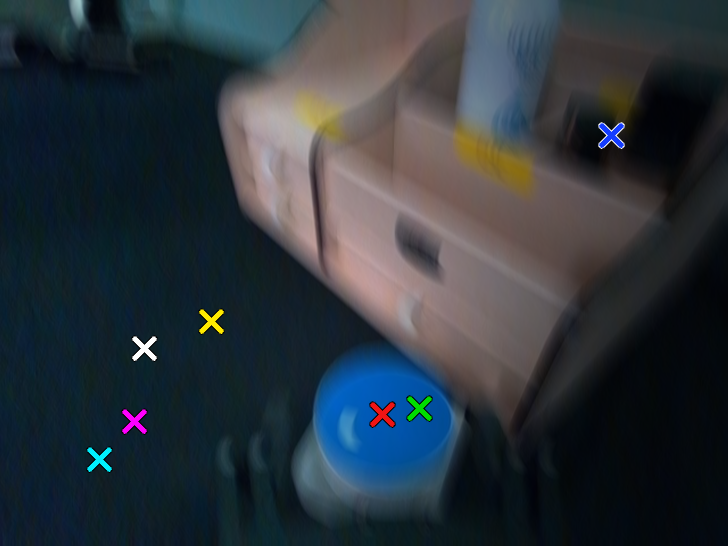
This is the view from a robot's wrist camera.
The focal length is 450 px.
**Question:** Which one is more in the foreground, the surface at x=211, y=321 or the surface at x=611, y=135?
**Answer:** Pretty sure it's the surface at x=611, y=135.

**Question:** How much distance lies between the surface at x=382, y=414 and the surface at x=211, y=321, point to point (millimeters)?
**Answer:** Roughly 155 mm in a straight line.

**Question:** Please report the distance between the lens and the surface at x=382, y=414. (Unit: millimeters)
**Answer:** Looks like 170 mm.

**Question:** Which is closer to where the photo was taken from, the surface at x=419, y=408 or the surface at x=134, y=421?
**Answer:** Closer: the surface at x=419, y=408

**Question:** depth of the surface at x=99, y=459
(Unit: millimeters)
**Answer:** Its depth is about 219 mm.

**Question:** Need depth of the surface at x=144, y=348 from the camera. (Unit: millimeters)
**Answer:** 269 mm from the camera.

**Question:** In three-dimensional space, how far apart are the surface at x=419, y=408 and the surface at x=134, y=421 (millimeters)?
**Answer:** That's roughly 157 mm.

